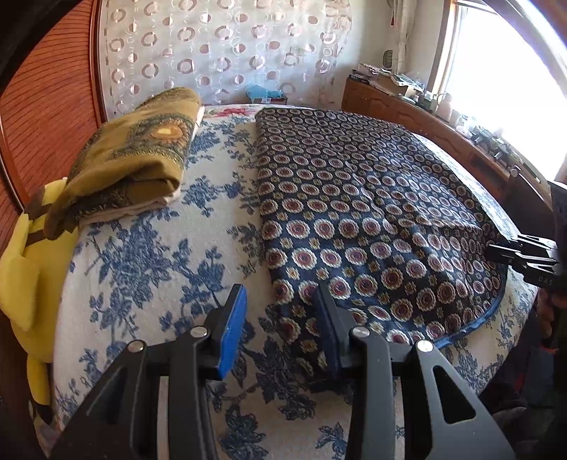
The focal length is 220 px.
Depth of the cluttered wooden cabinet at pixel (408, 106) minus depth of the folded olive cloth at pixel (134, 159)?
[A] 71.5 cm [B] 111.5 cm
B
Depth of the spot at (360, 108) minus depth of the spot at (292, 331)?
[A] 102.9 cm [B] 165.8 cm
B
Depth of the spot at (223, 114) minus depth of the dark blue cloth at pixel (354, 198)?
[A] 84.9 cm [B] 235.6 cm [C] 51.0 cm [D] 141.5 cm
A
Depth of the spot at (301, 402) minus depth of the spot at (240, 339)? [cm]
-2.1 cm
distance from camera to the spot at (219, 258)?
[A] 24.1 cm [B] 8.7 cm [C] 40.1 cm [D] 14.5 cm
D
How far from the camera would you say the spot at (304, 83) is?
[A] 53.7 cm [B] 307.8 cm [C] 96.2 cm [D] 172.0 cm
D
